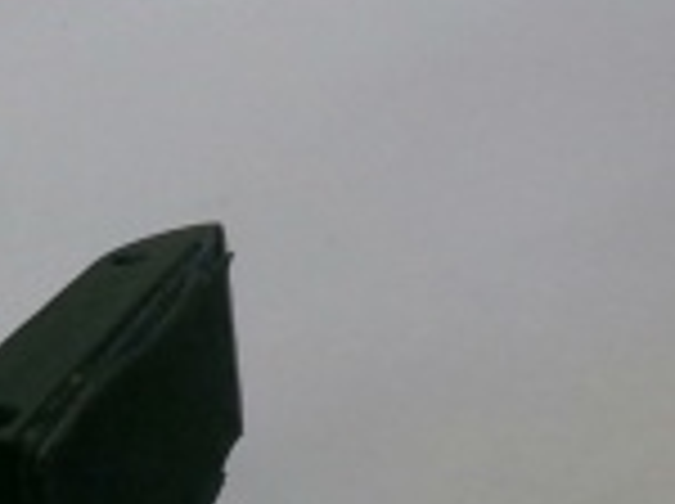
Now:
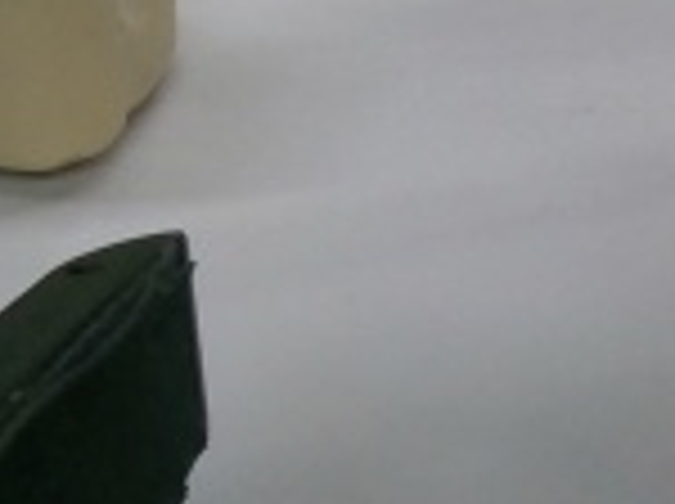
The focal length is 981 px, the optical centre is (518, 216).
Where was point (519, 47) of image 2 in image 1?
[158, 138]
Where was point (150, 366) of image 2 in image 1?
on the gripper
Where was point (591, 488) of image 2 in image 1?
out of view
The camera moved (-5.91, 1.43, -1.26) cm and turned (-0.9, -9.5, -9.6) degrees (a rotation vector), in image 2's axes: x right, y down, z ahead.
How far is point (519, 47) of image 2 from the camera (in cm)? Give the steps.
In image 1: (158, 138)
Lens distortion: small
Without the rotation = (158, 138) rotated by (0.9, 9.5, 9.6) degrees = (351, 83)
Shift in x = 351 − 519 = -168 px
Pixels from centre = 351 − 518 = -167 px
Depth = (focal length × move right − pixels from centre × move ahead) ÷ shift = (981 × (-5.91) − (-167) × (-1.26)) ÷ (-168) = (-5797.71 − 210.42) ÷ (-168) = -6008.13 ÷ (-168) = 35.8 cm
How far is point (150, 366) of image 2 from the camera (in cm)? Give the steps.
In image 1: it moves with the camera, so can't triangulate
Depth ≈ 8.0 cm
